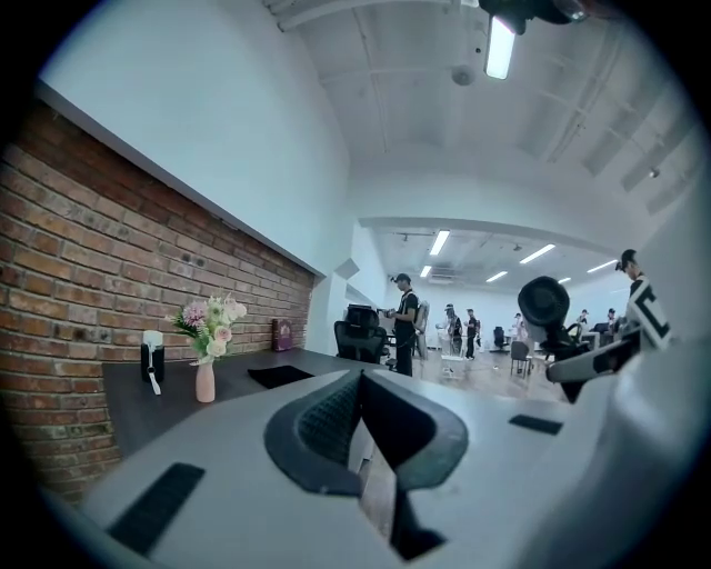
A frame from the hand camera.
the surface at (x=338, y=338) distance to camera: 1.59 meters
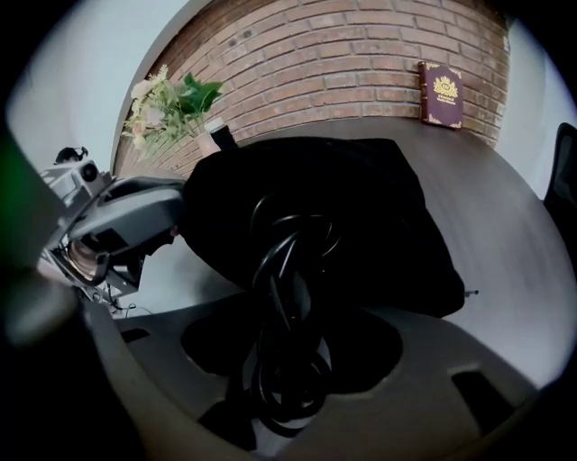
the surface at (x=279, y=122) distance to camera: 0.52 meters
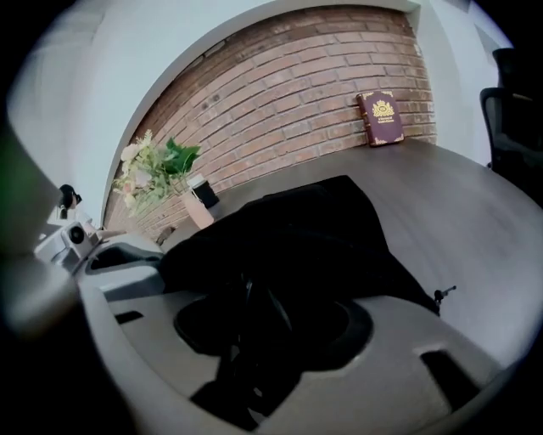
the surface at (x=281, y=130) distance to camera: 0.51 meters
